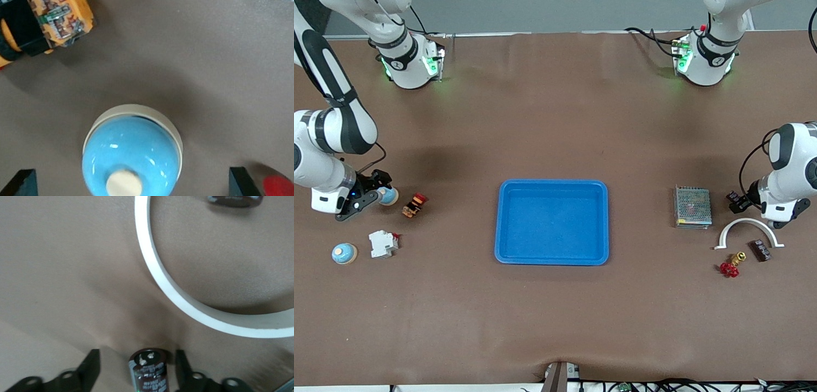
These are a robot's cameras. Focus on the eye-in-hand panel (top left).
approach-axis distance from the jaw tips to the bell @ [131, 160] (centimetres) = 1.6
